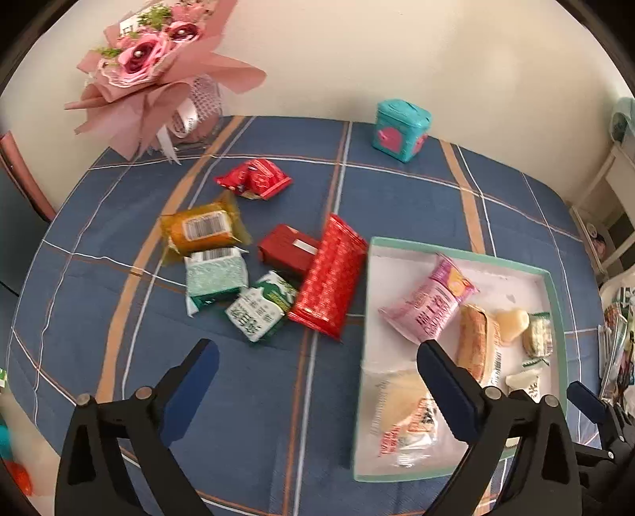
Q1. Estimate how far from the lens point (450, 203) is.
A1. approx. 31.4 cm

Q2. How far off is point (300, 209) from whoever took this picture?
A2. approx. 29.6 cm

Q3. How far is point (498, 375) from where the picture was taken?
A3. approx. 17.0 cm

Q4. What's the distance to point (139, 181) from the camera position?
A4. approx. 33.2 cm

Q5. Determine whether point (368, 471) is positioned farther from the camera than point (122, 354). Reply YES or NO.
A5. NO

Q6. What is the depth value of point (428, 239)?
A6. approx. 28.2 cm

